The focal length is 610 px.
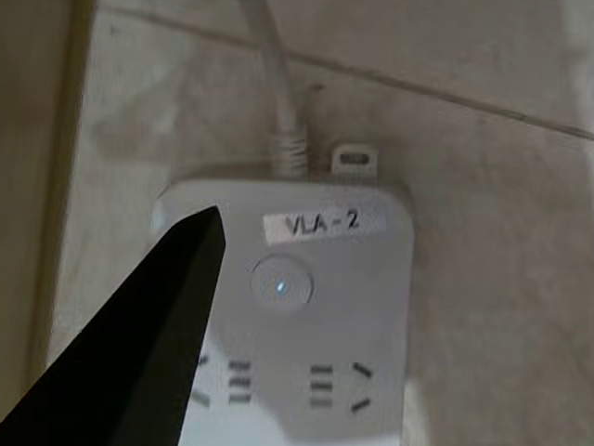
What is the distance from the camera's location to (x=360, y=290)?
0.604ft

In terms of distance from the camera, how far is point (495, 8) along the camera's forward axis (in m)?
0.197

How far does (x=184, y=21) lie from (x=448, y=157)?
3.86 inches

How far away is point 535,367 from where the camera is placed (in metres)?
0.219

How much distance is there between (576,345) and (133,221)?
16.8 cm

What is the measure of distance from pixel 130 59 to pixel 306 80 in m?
0.057

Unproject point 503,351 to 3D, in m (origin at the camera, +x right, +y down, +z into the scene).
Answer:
(0.078, 0.048, 0.219)

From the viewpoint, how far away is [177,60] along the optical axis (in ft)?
0.686

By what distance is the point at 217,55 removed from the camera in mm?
208

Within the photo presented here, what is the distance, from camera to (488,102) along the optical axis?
203 millimetres

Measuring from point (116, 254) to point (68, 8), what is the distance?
3.28 inches

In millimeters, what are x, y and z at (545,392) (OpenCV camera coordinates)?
(95, 65, 220)

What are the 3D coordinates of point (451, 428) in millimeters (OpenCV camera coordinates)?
(60, 80, 226)

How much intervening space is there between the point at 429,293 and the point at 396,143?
0.055 metres

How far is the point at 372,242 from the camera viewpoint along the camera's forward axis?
18.2 centimetres

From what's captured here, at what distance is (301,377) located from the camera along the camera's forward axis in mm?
190

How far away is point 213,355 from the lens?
0.190 meters

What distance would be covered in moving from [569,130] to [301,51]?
9.5cm
